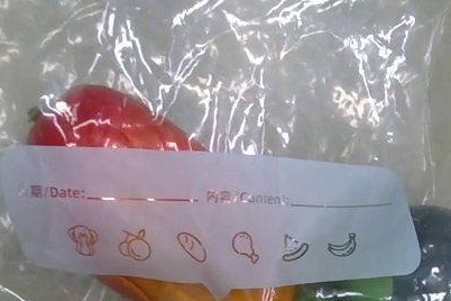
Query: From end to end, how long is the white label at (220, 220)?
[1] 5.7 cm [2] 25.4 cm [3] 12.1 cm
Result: [3] 12.1 cm
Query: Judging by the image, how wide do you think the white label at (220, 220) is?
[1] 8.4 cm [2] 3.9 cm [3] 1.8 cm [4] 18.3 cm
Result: [2] 3.9 cm
